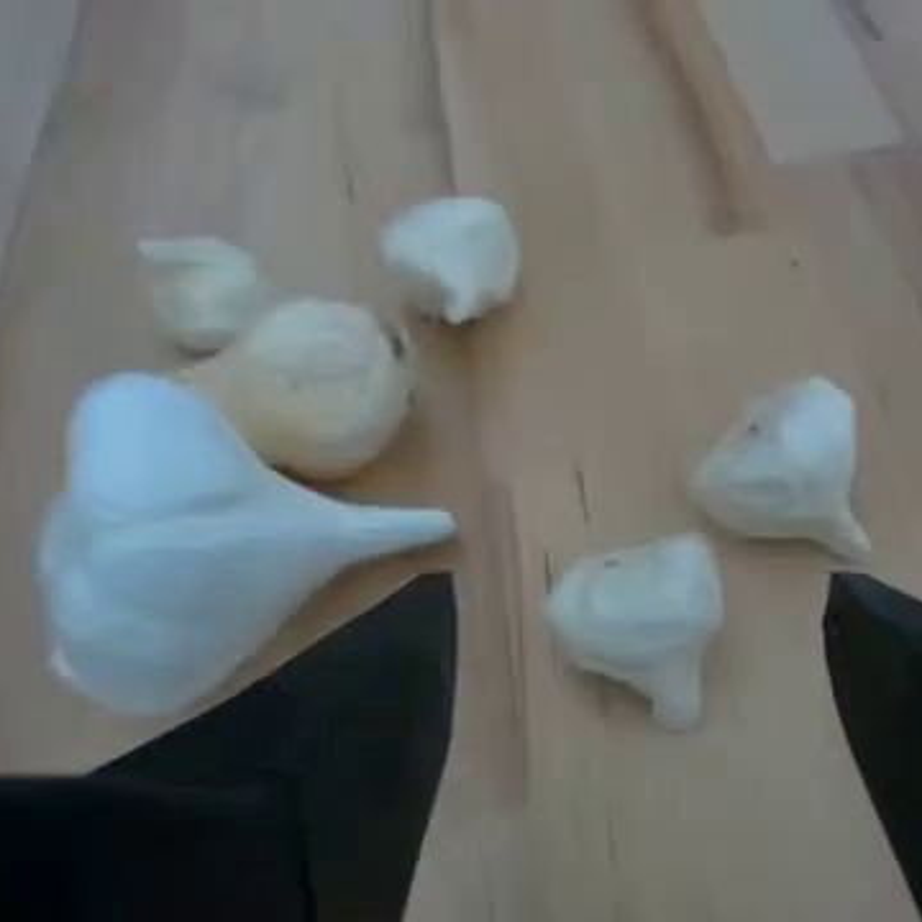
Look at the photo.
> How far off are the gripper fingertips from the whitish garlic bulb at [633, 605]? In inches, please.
1.7 inches.
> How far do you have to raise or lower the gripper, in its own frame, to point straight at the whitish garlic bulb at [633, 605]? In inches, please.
Down 0.8 inches.
